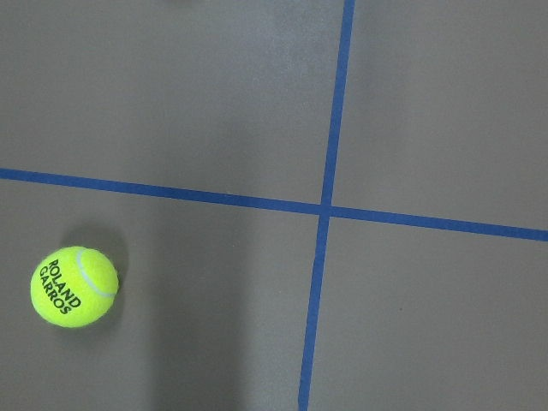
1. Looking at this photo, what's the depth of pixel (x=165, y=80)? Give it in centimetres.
That's 38.6 centimetres.
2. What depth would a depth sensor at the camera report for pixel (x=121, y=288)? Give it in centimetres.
The camera is 38.1 centimetres from pixel (x=121, y=288).
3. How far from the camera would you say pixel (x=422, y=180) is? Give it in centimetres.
About 37.9 centimetres from the camera.
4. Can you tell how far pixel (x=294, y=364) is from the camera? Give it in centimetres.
It's about 37.6 centimetres away.
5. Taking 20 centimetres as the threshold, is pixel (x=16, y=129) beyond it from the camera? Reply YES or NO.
YES.
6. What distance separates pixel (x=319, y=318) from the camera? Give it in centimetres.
Close to 37.7 centimetres.
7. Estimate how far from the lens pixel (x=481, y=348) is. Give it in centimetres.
The camera is 37.4 centimetres from pixel (x=481, y=348).
